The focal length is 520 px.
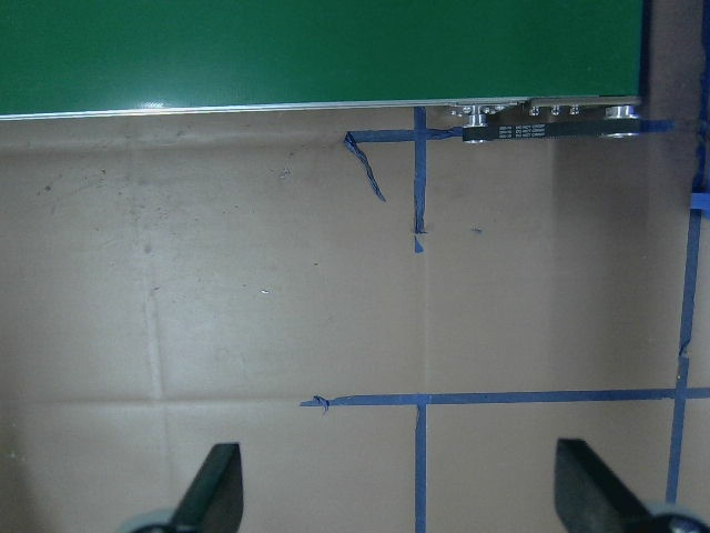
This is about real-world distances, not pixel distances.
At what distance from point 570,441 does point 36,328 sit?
1.615 ft

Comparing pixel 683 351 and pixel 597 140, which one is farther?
pixel 683 351

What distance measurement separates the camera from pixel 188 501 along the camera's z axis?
0.374ft

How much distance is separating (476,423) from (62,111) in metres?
0.43

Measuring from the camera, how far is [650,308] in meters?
0.46

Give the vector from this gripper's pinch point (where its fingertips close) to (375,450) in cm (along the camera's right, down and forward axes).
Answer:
(0.6, 11.7, 33.1)

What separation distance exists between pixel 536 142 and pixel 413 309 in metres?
0.18

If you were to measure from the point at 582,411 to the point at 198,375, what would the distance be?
0.36 metres

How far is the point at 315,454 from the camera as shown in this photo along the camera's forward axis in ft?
1.62

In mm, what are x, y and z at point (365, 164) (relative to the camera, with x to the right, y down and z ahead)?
(7, -88, 447)

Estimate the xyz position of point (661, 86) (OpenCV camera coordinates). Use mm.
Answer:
(255, -151, 430)

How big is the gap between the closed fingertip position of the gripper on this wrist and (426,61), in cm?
29.0

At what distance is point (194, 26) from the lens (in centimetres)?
36.5

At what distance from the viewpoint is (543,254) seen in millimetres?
456

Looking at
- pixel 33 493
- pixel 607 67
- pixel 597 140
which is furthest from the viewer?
pixel 33 493

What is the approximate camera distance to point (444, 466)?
49.2cm

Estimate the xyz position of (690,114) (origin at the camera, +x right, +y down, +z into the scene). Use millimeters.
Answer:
(281, -128, 433)

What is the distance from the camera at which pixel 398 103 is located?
37.0 centimetres

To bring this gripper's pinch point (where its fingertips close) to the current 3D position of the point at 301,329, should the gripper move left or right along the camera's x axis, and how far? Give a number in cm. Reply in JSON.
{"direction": "left", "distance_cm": 6.3}

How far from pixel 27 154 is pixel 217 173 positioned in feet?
0.56

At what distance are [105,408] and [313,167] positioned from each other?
30.2 centimetres

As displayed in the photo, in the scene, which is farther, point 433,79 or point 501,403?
point 501,403

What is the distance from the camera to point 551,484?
492mm

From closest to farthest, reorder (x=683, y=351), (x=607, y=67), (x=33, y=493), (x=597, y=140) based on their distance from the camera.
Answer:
(x=607, y=67)
(x=597, y=140)
(x=683, y=351)
(x=33, y=493)

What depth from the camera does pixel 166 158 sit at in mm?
450

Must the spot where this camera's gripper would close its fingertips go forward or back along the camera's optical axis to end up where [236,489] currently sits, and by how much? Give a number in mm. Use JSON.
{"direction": "back", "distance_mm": 19}
